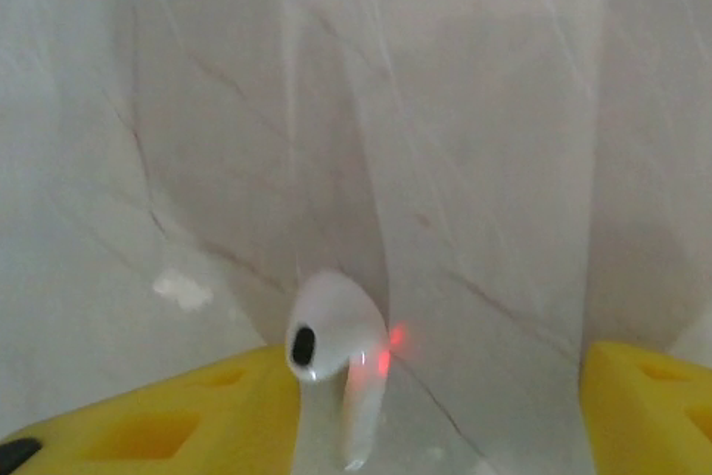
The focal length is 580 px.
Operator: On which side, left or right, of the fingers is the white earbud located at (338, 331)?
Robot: left
